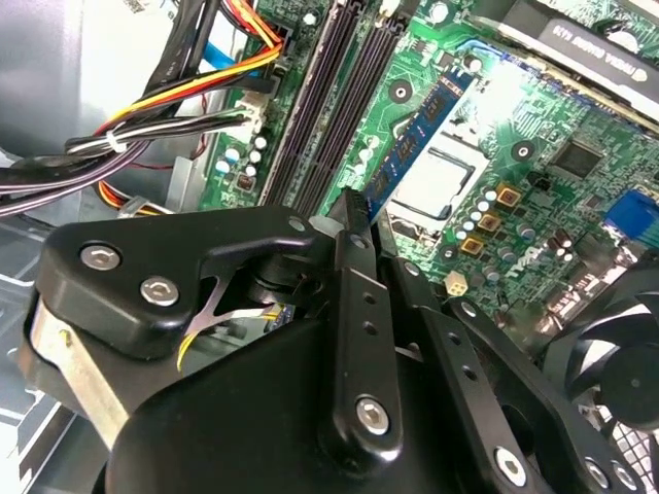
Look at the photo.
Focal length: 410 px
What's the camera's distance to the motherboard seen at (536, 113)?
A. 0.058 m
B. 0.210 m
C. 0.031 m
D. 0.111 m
B.
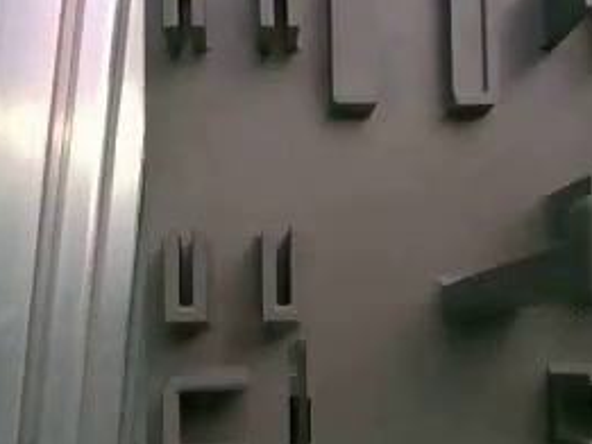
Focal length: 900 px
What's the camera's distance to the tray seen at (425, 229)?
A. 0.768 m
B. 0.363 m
B.
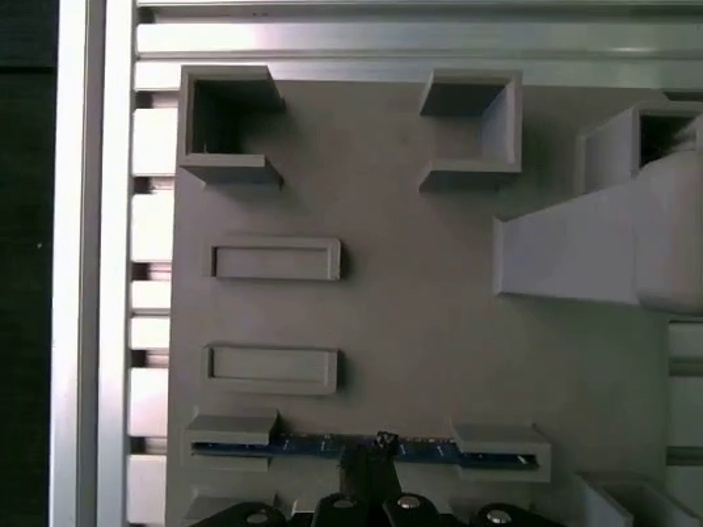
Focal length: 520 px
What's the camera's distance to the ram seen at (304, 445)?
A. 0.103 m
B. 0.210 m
B.
